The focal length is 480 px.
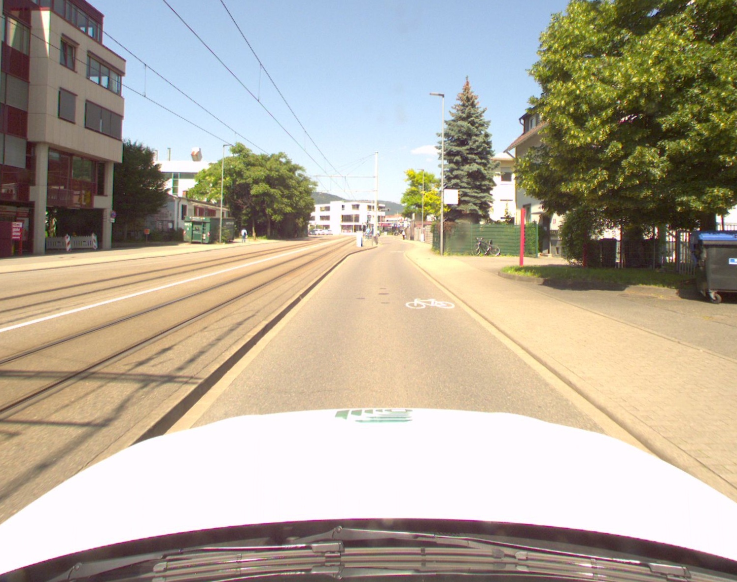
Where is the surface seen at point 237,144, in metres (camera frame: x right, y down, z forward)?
(-17.97, -19.94, 63.61)

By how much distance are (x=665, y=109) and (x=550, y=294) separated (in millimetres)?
4462

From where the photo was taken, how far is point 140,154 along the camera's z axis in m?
42.7

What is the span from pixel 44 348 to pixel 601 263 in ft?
52.3

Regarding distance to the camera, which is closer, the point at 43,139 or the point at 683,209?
the point at 683,209

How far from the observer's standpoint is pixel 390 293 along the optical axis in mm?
11782

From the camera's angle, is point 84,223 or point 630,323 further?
point 84,223

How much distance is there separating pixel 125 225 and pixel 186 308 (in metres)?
39.9

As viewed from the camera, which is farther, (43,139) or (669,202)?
(43,139)

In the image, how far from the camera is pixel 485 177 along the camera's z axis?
33.9 m

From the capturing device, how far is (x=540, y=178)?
12569 millimetres

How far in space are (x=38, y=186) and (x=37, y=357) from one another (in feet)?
101

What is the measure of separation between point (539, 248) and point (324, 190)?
96.6 ft

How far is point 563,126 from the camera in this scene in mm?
9419

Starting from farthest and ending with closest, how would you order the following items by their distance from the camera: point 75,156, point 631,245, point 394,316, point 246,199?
point 246,199 → point 75,156 → point 631,245 → point 394,316

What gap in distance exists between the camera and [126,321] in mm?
7391

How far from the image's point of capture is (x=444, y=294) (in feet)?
37.4

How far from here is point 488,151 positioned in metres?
34.1

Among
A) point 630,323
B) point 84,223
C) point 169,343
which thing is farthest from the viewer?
point 84,223

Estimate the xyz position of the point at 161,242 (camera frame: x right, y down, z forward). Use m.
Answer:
(-19.33, -4.58, 44.41)

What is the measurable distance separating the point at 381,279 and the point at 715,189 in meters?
8.99

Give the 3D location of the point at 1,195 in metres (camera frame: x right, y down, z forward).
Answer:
(-21.53, -5.51, 27.49)

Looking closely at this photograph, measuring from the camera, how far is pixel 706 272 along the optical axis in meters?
9.53
